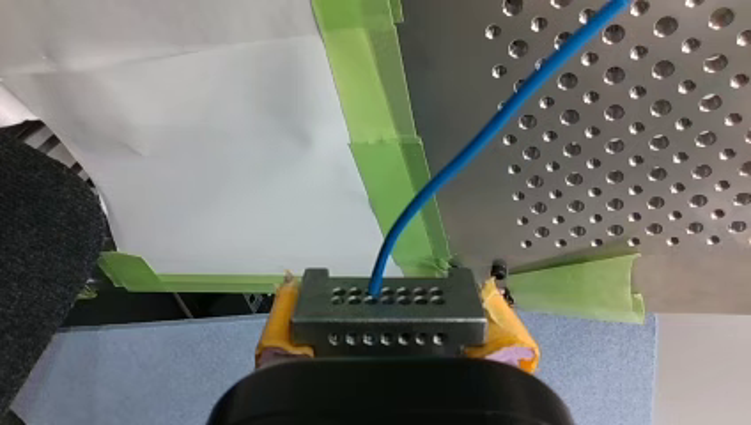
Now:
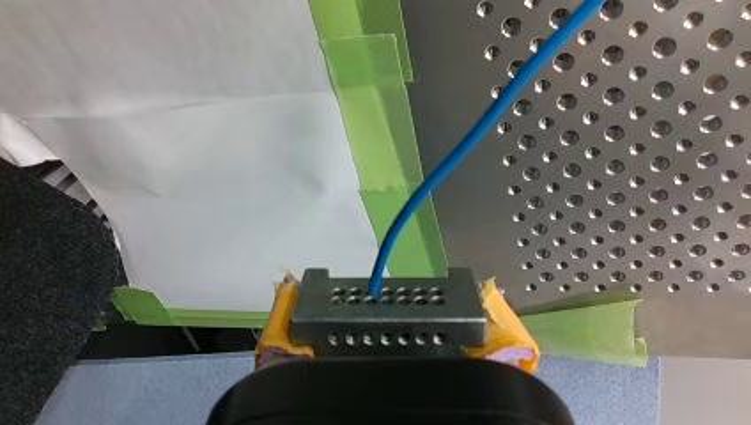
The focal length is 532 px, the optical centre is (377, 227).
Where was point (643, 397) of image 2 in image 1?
[639, 356]
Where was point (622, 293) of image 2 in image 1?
[620, 247]
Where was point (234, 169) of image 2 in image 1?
[219, 123]
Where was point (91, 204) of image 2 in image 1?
[75, 167]
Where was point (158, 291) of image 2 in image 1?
[145, 256]
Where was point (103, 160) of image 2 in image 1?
[84, 118]
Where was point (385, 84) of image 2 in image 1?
[373, 25]
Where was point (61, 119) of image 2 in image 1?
[38, 75]
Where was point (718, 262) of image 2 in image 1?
[719, 213]
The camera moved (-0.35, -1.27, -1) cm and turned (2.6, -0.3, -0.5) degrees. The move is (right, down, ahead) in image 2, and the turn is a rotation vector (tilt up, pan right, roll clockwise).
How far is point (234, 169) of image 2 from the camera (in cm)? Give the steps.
Match in image 1: (219, 123)
Lens distortion: small
Without the rotation = (219, 123) rotated by (-2.6, 0.3, 0.5) degrees = (224, 147)
Parallax in y = 147 - 169 = -22 px
Pixels from centre = 147 - 227 = -80 px
Depth = (focal length * move down - pixels from centre * move ahead) / parallax = (532 * (-1.27) - (-80) * (-1)) / (-22) = (-675.64 - 80) / (-22) = -755.64 / (-22) = 34.3 cm
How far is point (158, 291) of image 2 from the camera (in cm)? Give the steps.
Match in image 1: (145, 256)
Lens distortion: small
Without the rotation = (145, 256) rotated by (-2.6, 0.3, 0.5) degrees = (147, 278)
Parallax in y = 278 - 291 = -13 px
Pixels from centre = 278 - 227 = 51 px
Depth = (focal length * move down - pixels from centre * move ahead) / parallax = (532 * (-1.27) - 51 * (-1)) / (-13) = (-675.64 - (-51)) / (-13) = -624.64 / (-13) = 48.0 cm
